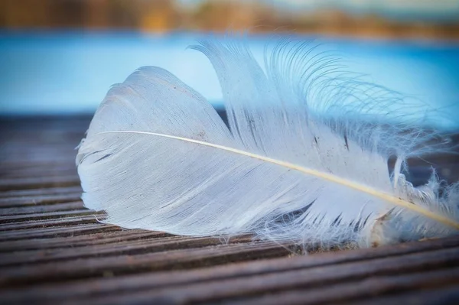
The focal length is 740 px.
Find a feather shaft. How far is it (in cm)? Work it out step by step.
Pixel: (313, 173)
Endpoints: (99, 133), (457, 225)
Span in pixels = sqrt((457 - 99)**2 + (225 - 133)**2) = 370 px
True span ~ 9.0 cm
Distance = focal length * true span / span in pixels = 740 * 9.0 / 370 = 18.0 cm
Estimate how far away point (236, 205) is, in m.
0.187
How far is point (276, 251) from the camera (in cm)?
17.3
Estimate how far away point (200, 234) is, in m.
0.181
